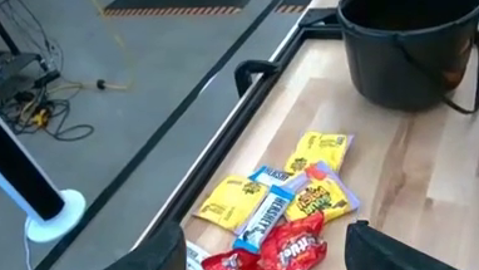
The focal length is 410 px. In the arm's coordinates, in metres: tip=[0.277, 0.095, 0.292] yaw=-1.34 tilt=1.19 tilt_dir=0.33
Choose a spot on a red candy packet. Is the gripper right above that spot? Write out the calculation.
Red candy packet: at (292, 248)
Going straight down, the gripper lands: below the picture
Error right in the picture: about -0.011 m
Error up in the picture: about 0.201 m
Picture right, in the arm's axes = (cos(yaw), sin(yaw)) = (cos(-1.34), sin(-1.34)) = (0.229, -0.973)
Picture up, in the arm's axes = (-sin(yaw), cos(yaw)) = (0.973, 0.229)
Move = error right * picture right + error up * picture up = -0.011 * (0.229, -0.973) + 0.201 * (0.973, 0.229) = (0.193, 0.057) m
Goal = tip + move = (0.277, 0.095) + (0.193, 0.057) = (0.470, 0.152) m
Length of the move = sqrt(0.193^2 + 0.057^2) = 0.201 m
Lined up (within 0.02 m)? 0.201 >= 0.02, so no
